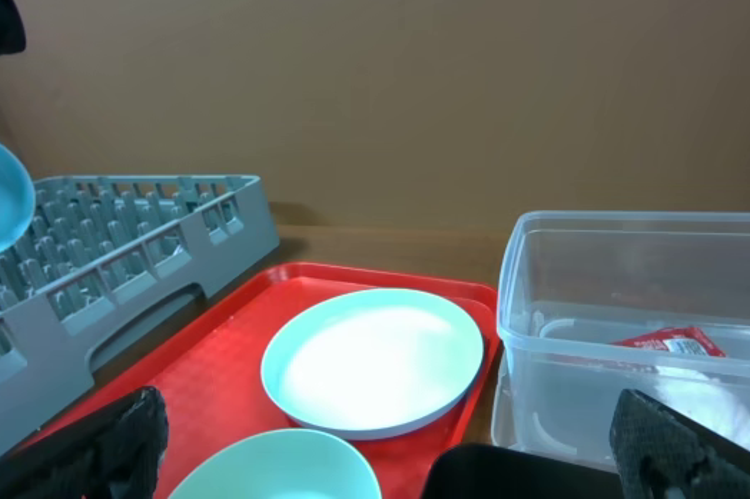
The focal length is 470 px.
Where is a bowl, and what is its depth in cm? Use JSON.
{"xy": [286, 463], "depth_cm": 27.7}
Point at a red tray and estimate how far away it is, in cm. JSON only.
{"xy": [201, 368], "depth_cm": 42.1}
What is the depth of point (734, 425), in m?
0.226
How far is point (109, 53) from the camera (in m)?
0.713
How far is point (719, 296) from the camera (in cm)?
37.0
